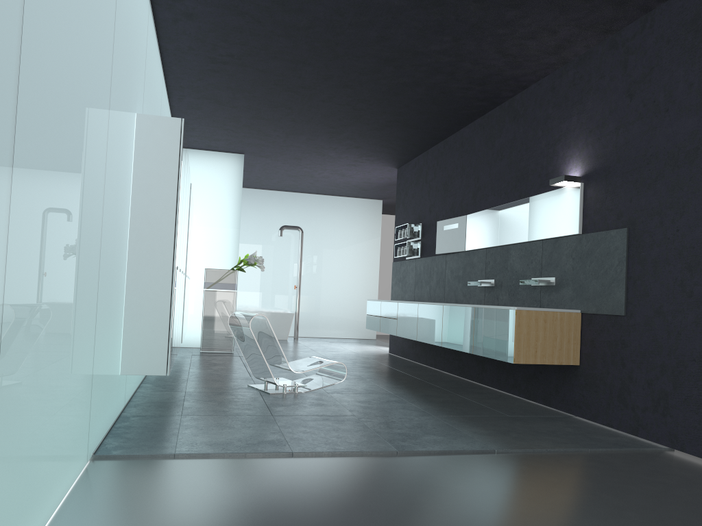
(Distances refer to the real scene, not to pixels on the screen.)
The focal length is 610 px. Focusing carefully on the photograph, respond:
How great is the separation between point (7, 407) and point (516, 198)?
6554 mm

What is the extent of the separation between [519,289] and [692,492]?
377 centimetres

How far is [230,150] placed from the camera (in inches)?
455

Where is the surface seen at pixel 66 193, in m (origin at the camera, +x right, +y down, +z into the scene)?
(-1.31, -0.38, 2.80)

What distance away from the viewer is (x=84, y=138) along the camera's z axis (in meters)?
3.13

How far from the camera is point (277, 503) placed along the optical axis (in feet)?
10.7

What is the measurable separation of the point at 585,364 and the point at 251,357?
140 inches

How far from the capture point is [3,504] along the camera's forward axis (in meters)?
2.12

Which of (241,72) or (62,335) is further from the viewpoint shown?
(241,72)

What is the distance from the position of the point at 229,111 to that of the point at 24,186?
726cm

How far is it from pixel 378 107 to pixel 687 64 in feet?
14.3

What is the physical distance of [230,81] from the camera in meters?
7.79

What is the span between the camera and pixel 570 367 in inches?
248

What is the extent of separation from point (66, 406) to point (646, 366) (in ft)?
14.9

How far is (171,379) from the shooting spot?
7400 millimetres

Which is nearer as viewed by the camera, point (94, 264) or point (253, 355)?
point (94, 264)

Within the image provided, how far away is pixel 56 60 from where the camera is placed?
8.18 feet

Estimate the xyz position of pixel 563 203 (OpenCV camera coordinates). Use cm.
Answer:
(229, -78, 652)

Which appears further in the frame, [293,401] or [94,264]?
[293,401]

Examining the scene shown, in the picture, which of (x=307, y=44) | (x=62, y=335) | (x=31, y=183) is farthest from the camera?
(x=307, y=44)

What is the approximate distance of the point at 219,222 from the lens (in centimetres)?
1165

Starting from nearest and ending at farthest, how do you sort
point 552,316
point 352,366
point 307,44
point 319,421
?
1. point 319,421
2. point 552,316
3. point 307,44
4. point 352,366

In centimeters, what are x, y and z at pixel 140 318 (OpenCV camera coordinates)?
(-178, 35, 513)
